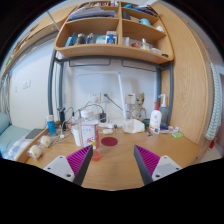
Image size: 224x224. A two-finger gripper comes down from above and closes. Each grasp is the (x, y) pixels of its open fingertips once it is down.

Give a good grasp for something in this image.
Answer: [[102, 133], [113, 132]]

